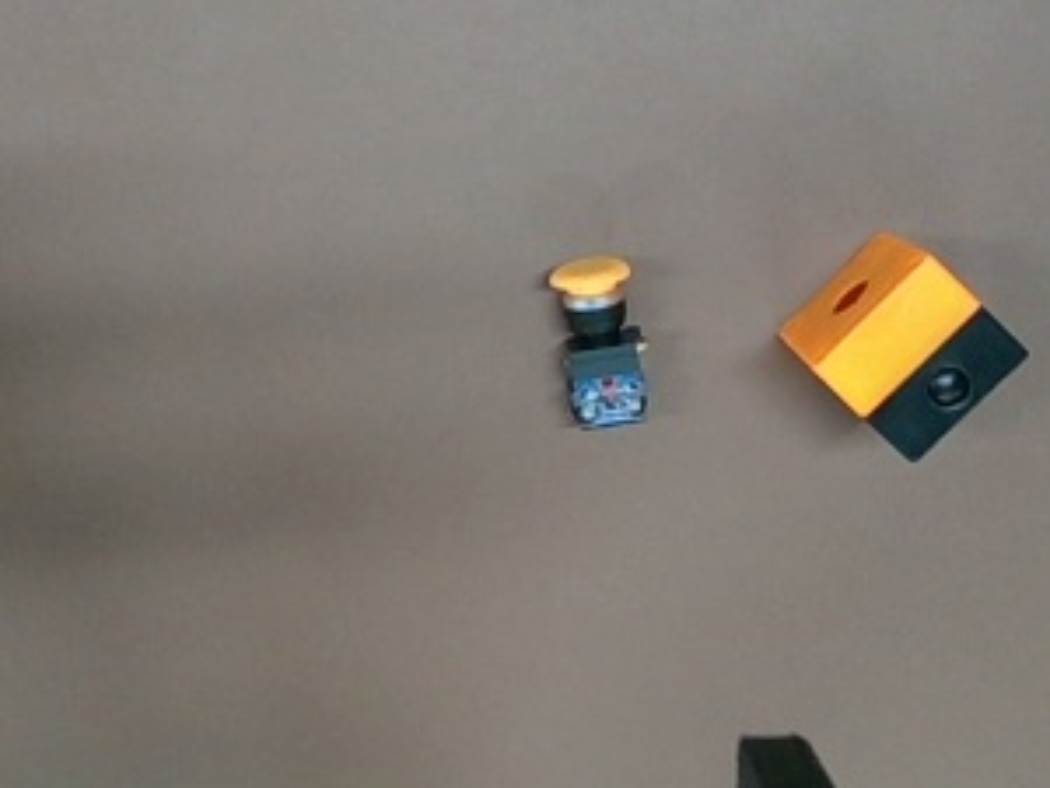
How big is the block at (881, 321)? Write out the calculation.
Physical span ~ 8.6 cm
Edge pixels: (834, 274), (968, 408)
Span in pixels = sqrt((968 - 834)**2 + (408 - 274)**2) = 190 px
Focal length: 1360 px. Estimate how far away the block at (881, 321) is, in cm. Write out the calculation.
Depth = focal length * physical span / span in pixels = 1360 * 8.6 / 190 = 61.6 cm
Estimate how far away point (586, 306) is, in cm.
64.2
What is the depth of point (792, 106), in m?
0.64
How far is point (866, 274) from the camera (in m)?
0.62
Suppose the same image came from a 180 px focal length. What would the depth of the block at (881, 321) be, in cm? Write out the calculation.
Depth = focal length * physical span / span in pixels = 180 * 8.6 / 190 = 8.1 cm
